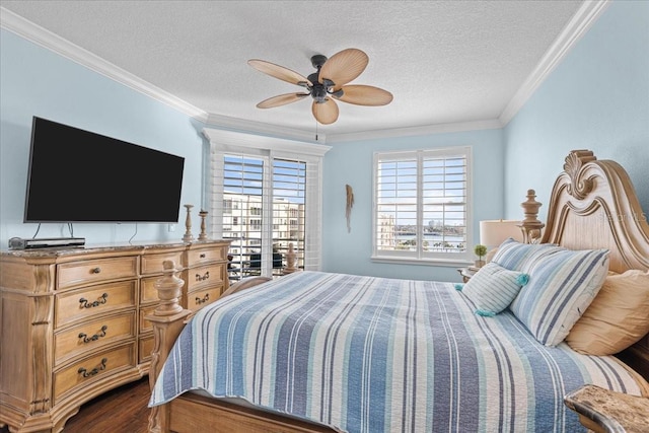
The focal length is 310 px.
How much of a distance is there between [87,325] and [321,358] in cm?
184

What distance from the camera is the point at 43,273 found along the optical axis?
6.05ft

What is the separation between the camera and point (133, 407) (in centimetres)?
214

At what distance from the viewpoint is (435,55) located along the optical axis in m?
2.51

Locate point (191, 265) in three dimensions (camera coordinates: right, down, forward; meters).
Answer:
(-1.28, 0.47, 2.97)

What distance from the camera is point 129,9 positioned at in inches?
79.7

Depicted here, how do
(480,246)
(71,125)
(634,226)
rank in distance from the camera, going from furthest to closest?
(480,246) > (71,125) > (634,226)

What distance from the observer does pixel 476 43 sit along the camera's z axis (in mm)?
2334

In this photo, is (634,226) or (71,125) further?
(71,125)

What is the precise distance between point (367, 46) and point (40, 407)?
3.20 metres

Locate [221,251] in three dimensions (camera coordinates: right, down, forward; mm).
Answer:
(-1152, 397, 3469)

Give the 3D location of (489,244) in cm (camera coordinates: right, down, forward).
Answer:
(156, 27, 294)

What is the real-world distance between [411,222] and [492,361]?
11.3 ft

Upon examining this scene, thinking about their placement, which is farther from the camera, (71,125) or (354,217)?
(354,217)

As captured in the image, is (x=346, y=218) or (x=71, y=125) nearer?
(x=71, y=125)

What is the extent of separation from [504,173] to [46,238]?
15.5 ft

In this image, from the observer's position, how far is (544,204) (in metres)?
2.64

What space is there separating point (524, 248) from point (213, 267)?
2844 millimetres

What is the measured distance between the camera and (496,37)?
7.41 feet

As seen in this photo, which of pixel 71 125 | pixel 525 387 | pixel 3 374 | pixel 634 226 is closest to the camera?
pixel 525 387

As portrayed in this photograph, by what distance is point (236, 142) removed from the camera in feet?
13.9

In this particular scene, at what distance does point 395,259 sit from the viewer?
4.46m

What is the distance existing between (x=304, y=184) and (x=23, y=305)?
11.1 ft
